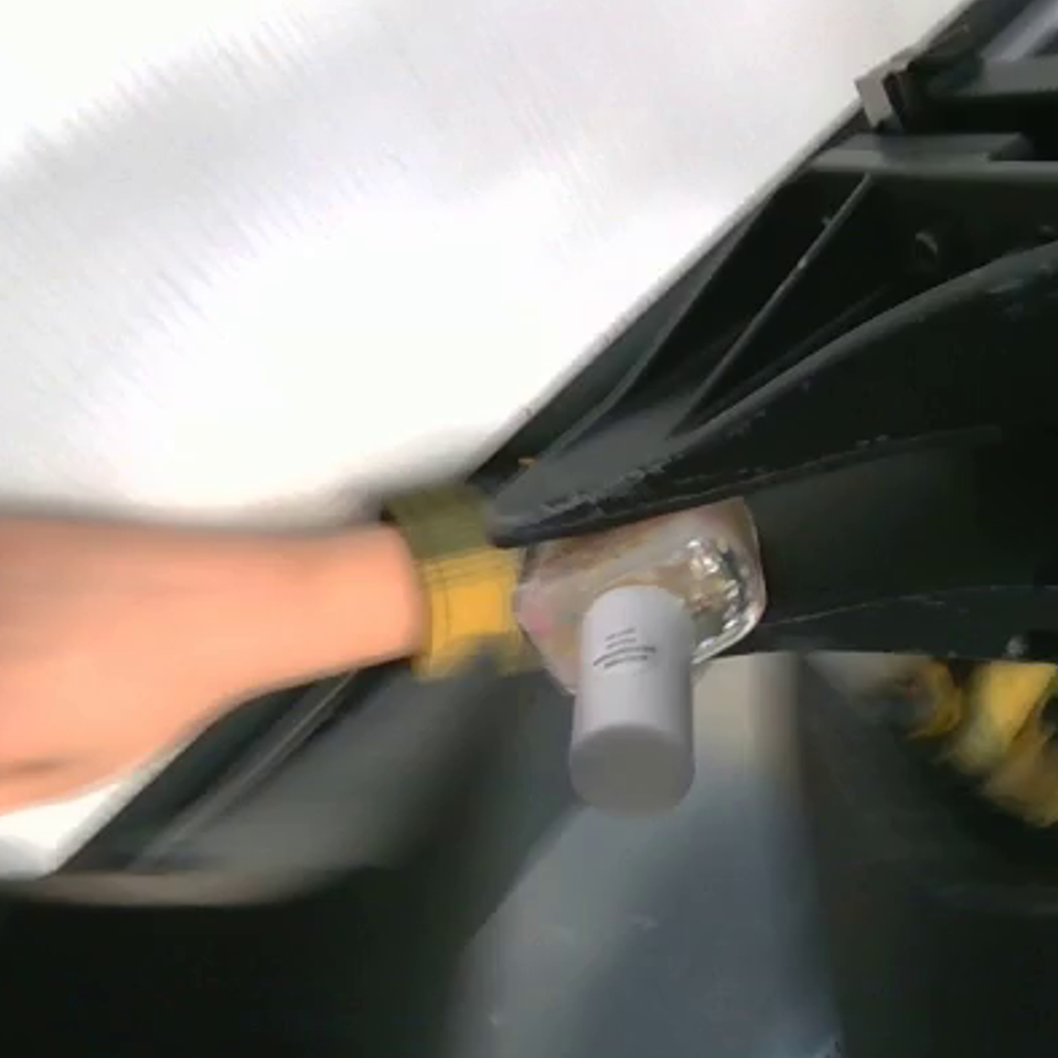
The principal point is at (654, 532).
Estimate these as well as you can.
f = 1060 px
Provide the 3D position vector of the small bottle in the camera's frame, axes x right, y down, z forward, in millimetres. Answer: (-3, 10, 145)
